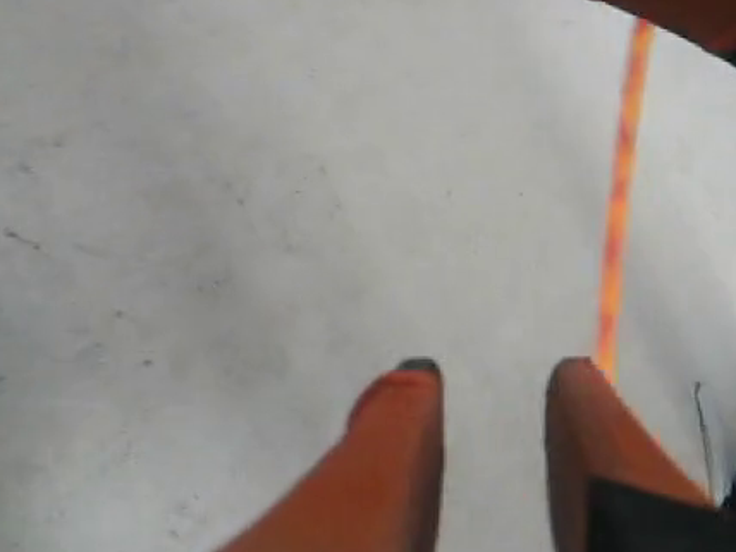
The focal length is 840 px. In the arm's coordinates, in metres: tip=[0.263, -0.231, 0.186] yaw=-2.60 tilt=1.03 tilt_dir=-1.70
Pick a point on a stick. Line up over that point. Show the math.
Stick: at (623, 171)
Going straight down, the gripper lands at: (62, 472)
Gap right in the picture ≈ 0.248 m
Gap up in the picture ≈ 0.159 m
Picture right, in the arm's axes = (cos(yaw), sin(yaw)) = (cos(-2.60), sin(-2.60)) = (-0.857, -0.516)
Picture up, in the arm's axes = (-sin(yaw), cos(yaw)) = (0.516, -0.857)
Move = gap right · picture right + gap up · picture up = 0.248 · (-0.857, -0.516) + 0.159 · (0.516, -0.857) = (-0.130, -0.264) m
Goal = tip + move = (0.263, -0.231) + (-0.130, -0.264) = (0.133, -0.495) m
Length of the move = √((-0.130)² + (-0.264)²) = 0.294 m
Already lined up (within 0.02 m)? 0.294 ≥ 0.02, so no
